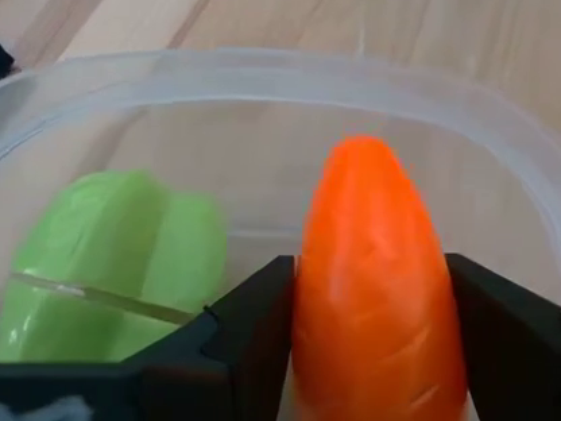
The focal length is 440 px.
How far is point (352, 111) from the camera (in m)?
0.165
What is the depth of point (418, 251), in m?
0.089
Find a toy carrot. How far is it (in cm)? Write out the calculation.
Position in the image: (379, 365)
Edge pixels: (296, 287), (451, 287)
Apparent span = 451 − 296 = 155 px
Actual span ≈ 3.2 cm
Depth = focal length × actual span / apparent span = 440 × 3.2 / 155 = 9.1 cm
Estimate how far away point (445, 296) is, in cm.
8.9
